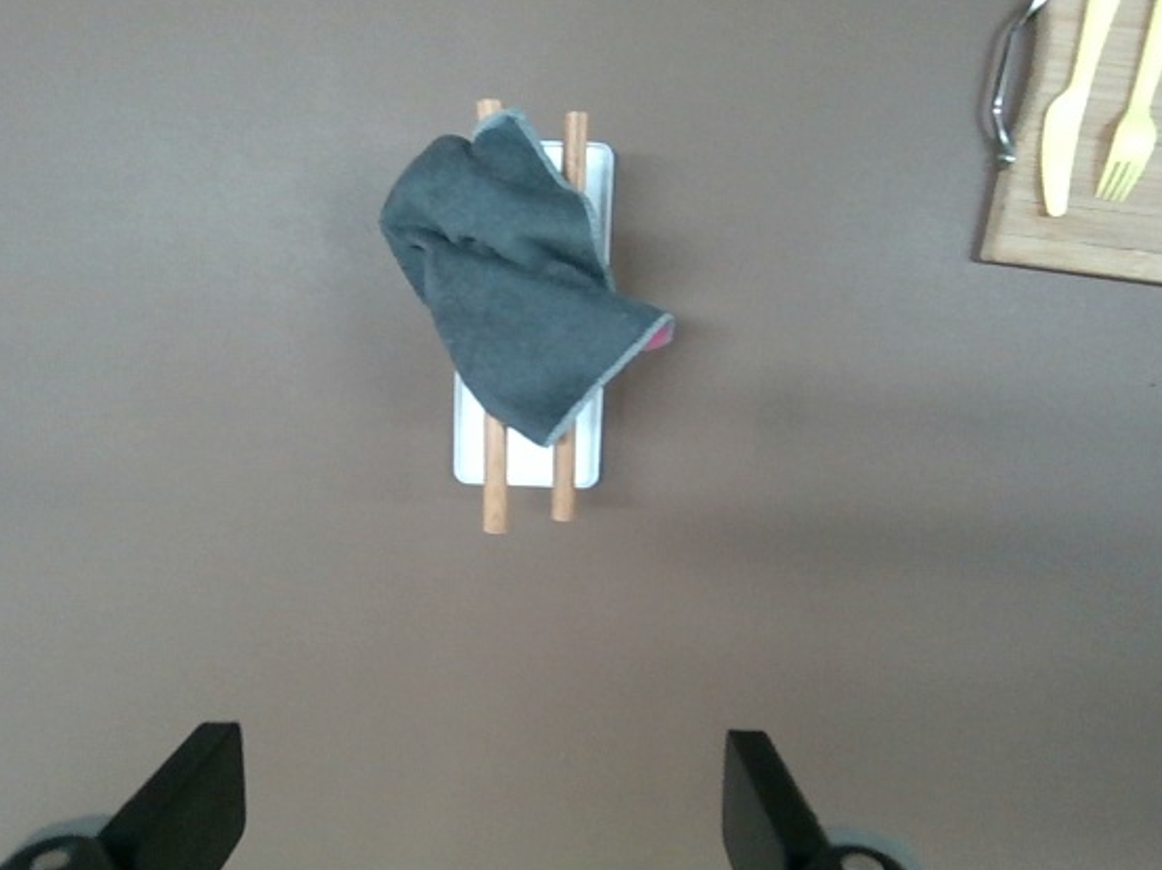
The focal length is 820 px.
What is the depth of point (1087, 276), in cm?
56.4
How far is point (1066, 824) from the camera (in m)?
0.65
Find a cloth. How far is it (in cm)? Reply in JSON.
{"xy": [486, 228], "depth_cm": 43.2}
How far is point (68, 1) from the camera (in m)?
0.55
